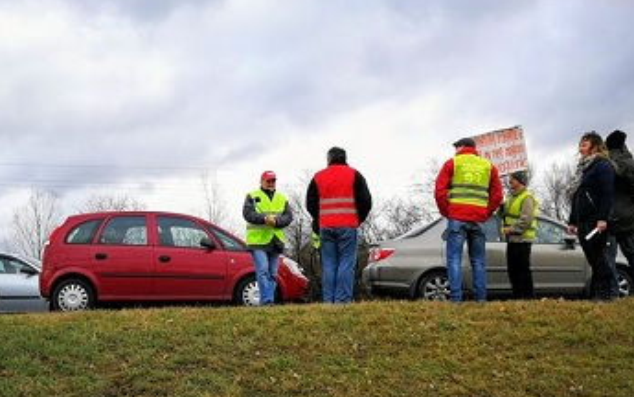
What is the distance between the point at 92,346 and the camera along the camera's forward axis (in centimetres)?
775

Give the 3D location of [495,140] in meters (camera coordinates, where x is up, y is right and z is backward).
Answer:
(0.96, 2.97, -12.95)

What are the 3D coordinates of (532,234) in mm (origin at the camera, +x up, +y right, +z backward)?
(-449, 2679, -9622)

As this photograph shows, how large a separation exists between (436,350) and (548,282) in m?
4.82

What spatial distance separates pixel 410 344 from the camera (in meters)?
7.48

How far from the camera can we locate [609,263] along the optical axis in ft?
30.0

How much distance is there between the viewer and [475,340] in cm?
747

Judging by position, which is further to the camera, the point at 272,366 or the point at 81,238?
the point at 81,238

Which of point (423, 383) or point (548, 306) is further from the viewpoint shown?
point (548, 306)

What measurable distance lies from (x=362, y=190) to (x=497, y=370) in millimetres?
3701

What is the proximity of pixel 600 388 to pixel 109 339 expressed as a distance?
476 centimetres

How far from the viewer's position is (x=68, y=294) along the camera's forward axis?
11248 mm

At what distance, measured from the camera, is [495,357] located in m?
7.08

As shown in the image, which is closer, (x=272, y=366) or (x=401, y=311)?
(x=272, y=366)

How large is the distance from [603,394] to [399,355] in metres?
1.86

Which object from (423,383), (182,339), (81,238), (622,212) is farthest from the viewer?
(81,238)

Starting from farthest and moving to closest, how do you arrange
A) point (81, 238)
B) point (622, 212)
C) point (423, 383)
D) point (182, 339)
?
1. point (81, 238)
2. point (622, 212)
3. point (182, 339)
4. point (423, 383)

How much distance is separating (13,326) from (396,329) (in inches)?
167

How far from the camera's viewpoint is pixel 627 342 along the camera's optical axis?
286 inches

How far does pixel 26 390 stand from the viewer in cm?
680

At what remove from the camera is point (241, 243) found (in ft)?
39.1

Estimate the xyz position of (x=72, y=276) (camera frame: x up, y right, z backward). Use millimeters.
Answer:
(-1129, -3503, -11290)

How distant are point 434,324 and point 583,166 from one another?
295 centimetres
